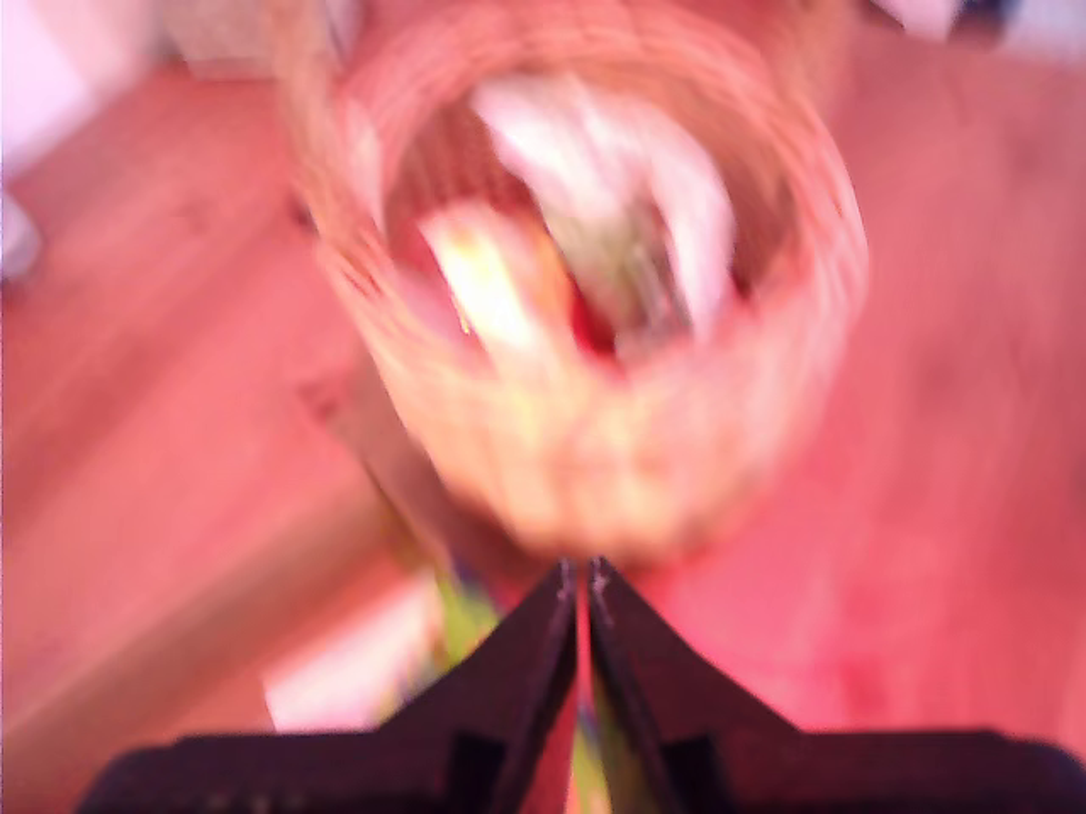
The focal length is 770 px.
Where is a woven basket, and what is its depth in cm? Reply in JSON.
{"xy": [608, 462], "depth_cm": 23.9}
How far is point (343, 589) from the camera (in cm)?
32.1
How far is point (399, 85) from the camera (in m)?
0.324
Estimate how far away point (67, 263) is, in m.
0.461
